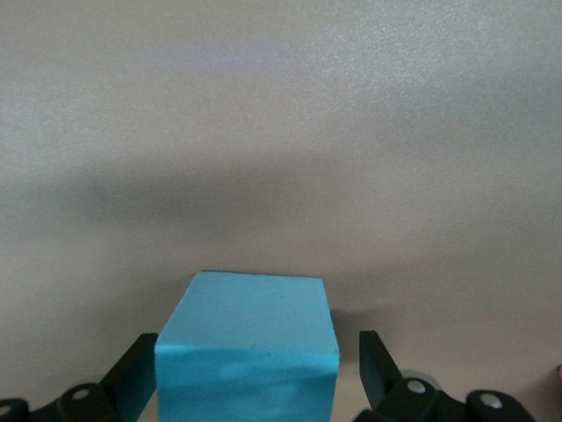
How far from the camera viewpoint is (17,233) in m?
0.160

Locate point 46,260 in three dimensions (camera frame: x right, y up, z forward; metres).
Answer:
(-0.116, -0.024, 0.164)

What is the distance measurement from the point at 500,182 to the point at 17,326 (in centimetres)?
24.8

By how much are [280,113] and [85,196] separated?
0.319 ft

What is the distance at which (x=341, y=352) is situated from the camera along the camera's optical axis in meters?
0.177

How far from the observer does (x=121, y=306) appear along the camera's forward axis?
6.71 inches

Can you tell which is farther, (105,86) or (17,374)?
(17,374)

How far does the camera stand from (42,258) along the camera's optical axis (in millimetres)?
164

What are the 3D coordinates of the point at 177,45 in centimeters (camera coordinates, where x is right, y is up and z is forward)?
(-4.3, 6.9, 13.9)

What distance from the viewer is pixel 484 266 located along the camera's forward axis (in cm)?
16.5

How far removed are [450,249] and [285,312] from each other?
87mm

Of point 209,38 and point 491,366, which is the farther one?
point 491,366

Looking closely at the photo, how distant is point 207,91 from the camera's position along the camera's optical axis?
0.472ft

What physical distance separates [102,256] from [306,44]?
13.5 cm

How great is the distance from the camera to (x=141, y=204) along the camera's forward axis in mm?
157

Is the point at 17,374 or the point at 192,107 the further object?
the point at 17,374

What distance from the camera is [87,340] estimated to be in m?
0.176

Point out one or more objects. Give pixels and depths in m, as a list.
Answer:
- blue block (251, 316): 0.129 m
